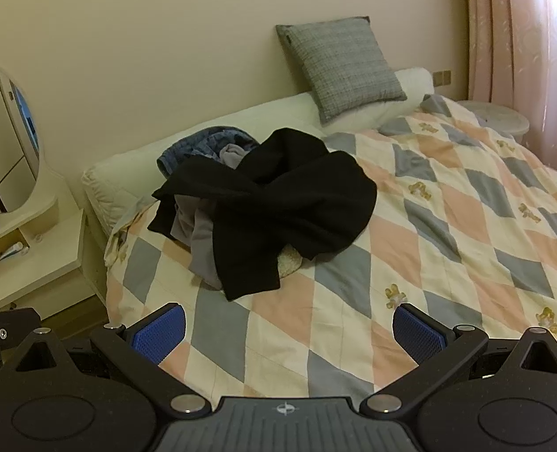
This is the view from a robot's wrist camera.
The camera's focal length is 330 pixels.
Operator: How far off is the black garment @ <286, 207> from the grey plaid cushion @ <341, 65>?
[1] 29.2 inches
[2] 13.6 inches
[3] 20.0 inches
[4] 9.3 inches
Robot: 1
Operator: Distance from camera: which is greater, the black garment @ <286, 207> or the grey plaid cushion @ <341, 65>?
[1] the grey plaid cushion
[2] the black garment
Robot: 1
Operator: The spot at pixel <336, 214> — depth?
[1] 17.5 inches
[2] 25.8 inches
Robot: 2
